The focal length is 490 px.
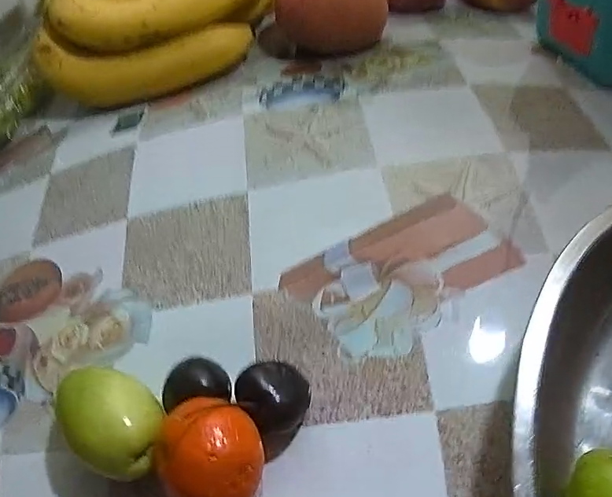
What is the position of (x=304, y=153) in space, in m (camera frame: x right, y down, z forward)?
(-0.001, -0.050, 0.250)

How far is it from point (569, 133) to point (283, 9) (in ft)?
0.600

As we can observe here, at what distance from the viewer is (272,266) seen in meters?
0.212

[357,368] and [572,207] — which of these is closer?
[357,368]

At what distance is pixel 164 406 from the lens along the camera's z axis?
6.53 inches

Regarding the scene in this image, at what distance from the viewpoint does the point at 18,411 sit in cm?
19.3

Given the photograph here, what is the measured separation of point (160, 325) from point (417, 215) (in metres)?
0.125

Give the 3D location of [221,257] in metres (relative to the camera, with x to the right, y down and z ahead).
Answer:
(-0.039, 0.004, 0.221)

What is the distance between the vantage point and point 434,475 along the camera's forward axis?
0.151 m

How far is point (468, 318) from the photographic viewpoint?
183mm

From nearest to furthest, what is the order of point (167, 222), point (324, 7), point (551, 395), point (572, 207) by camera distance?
1. point (551, 395)
2. point (572, 207)
3. point (167, 222)
4. point (324, 7)

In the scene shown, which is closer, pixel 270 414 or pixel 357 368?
pixel 270 414

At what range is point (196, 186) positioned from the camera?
0.251m

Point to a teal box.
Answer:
(609,21)

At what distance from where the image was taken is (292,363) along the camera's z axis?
0.184 meters

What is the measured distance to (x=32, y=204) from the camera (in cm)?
27.6

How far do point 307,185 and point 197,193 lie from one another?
5.7 centimetres

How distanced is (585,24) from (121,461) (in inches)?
13.34
